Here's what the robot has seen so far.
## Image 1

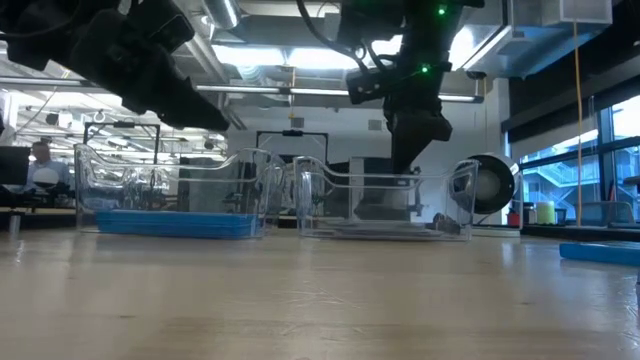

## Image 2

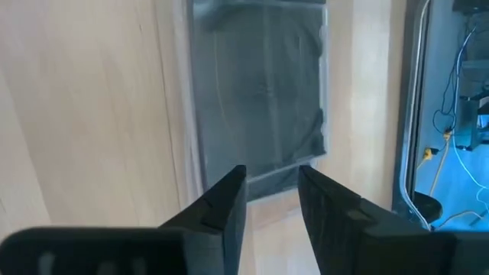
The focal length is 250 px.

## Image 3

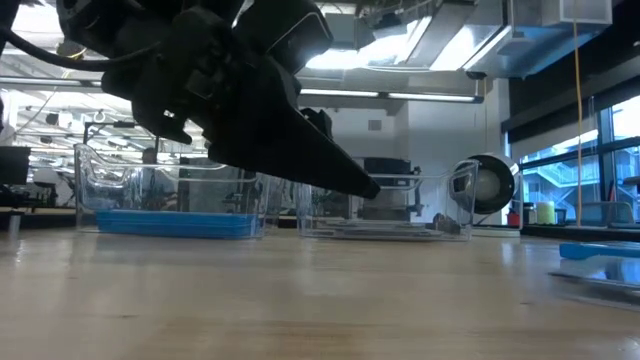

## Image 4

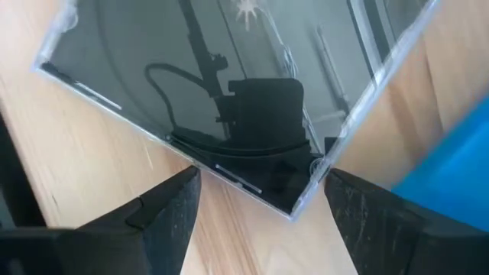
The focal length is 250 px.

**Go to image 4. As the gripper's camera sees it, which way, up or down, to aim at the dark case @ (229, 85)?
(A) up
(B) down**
A

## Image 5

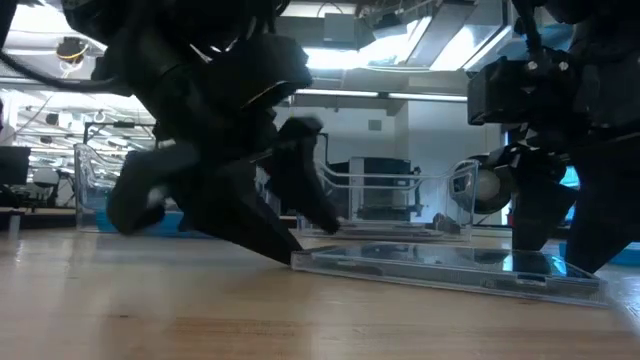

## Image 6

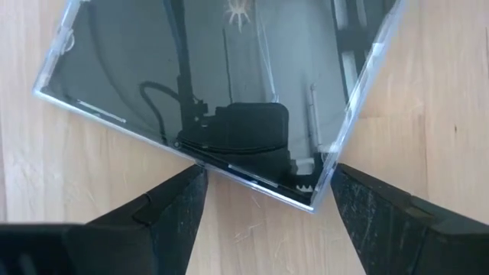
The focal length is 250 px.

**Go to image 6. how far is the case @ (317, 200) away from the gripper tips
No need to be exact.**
23 mm.

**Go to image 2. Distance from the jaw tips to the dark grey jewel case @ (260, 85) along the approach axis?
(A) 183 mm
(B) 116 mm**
B

